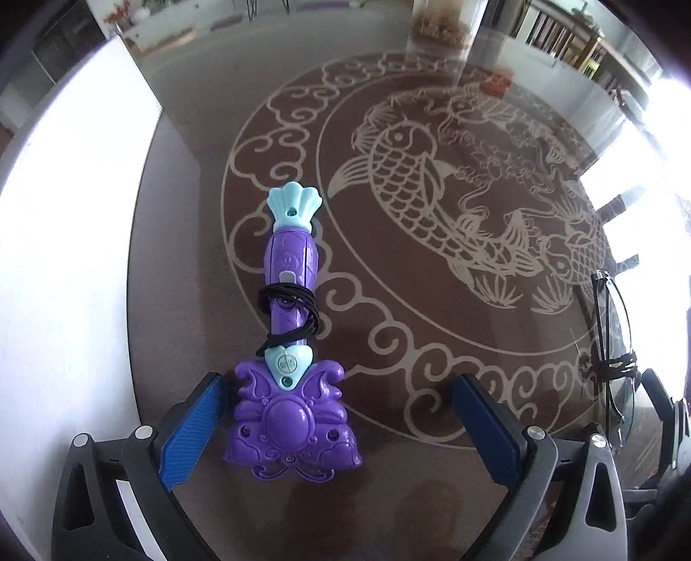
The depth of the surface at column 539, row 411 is 11.2 centimetres.
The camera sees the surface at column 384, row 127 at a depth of 15.0 centimetres.
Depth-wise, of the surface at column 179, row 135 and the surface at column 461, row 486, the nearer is the surface at column 461, row 486.
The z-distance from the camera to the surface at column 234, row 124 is 14.8 centimetres.
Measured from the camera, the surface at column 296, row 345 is 10.0 centimetres away.
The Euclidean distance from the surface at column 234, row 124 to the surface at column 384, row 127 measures 10.4 centimetres.
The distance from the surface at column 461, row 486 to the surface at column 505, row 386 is 5.8 centimetres.
